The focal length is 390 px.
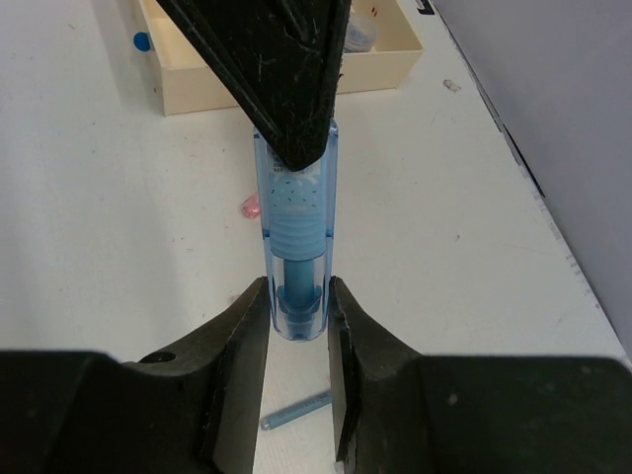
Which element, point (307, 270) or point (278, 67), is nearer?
point (278, 67)

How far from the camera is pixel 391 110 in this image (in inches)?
21.53

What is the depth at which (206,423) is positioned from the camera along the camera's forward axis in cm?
6.0

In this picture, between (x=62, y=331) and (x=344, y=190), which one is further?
(x=344, y=190)

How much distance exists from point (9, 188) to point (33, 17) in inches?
8.51

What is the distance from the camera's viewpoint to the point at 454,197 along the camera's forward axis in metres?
0.523

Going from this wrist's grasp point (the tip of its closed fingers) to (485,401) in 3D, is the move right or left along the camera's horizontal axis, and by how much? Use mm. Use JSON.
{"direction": "right", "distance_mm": 20}

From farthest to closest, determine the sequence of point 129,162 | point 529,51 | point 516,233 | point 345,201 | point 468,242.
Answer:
point 529,51
point 516,233
point 468,242
point 345,201
point 129,162

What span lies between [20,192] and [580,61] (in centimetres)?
68.9

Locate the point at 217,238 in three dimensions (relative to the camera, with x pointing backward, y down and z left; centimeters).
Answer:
(-39.9, -0.5, 10.2)

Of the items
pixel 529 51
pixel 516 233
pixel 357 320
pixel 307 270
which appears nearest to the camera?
pixel 357 320

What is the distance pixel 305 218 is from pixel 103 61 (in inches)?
17.22

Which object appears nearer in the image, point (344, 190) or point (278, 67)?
point (278, 67)

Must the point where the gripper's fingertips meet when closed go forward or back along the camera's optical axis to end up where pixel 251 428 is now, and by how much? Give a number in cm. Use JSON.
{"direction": "back", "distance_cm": 4.8}

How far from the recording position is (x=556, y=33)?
54.2 centimetres

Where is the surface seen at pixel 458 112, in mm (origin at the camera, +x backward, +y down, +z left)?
(-592, -201, -219)

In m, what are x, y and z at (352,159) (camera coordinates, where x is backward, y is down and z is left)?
(-0.492, -0.106, -0.045)

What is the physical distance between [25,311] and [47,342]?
0.033 metres

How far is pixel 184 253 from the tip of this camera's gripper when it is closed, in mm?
265

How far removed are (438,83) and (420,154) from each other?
15.3cm

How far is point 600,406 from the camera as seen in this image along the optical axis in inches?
1.24

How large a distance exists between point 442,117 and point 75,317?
0.531 meters

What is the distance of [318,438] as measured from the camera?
0.358 m

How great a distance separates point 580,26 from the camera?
0.514 metres

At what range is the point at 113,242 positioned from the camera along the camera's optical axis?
0.366m

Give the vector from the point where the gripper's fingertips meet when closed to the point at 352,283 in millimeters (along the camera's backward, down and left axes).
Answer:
(-279, 29, -46)

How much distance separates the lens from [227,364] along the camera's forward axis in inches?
2.89
